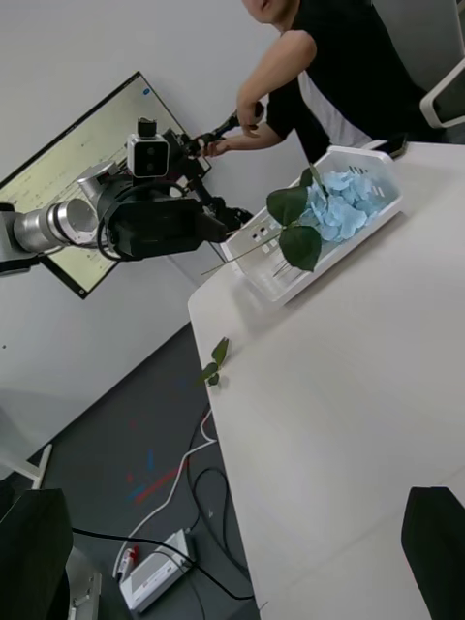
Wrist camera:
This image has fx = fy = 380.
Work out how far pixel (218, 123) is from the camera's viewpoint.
7.6 feet.
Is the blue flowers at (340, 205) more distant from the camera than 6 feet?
No.
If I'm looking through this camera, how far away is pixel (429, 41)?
4.3 feet.
